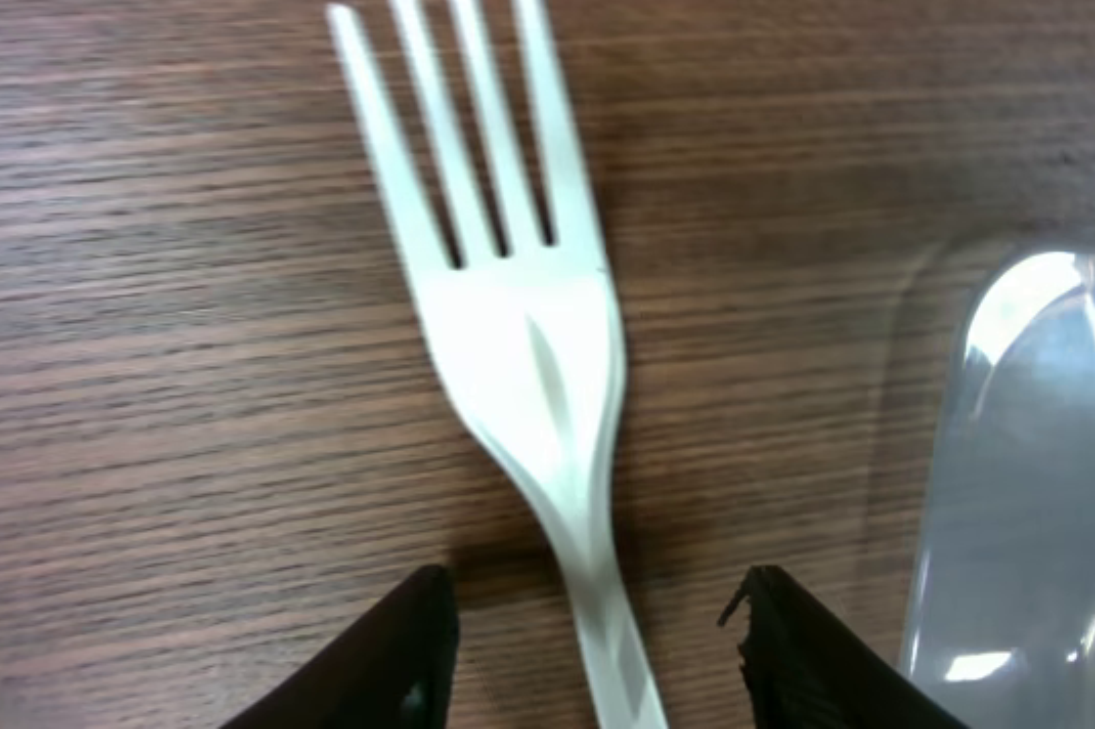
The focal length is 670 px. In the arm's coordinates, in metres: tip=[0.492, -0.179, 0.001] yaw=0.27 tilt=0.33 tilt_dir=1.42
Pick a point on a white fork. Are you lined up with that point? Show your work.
White fork: at (520, 322)
Spot straight below the gripper: (592, 567)
Gap right in the image ≈ -0.010 m
Gap up in the image ≈ 0.038 m
Image right, in the arm's axes = (cos(yaw), sin(yaw)) = (cos(0.27), sin(0.27)) = (0.964, 0.267)
Image up, in the arm's axes = (-sin(yaw), cos(yaw)) = (-0.267, 0.964)
Move = gap right × image right + gap up × image up = -0.010 × (0.964, 0.267) + 0.038 × (-0.267, 0.964) = (-0.020, 0.034) m
Goal = tip + move = (0.492, -0.179) + (-0.020, 0.034) = (0.472, -0.145) m
Length of the move = √((-0.020)² + 0.034²) = 0.039 m
Lined up (within 0.02 m)? 0.039 ≥ 0.02, so no
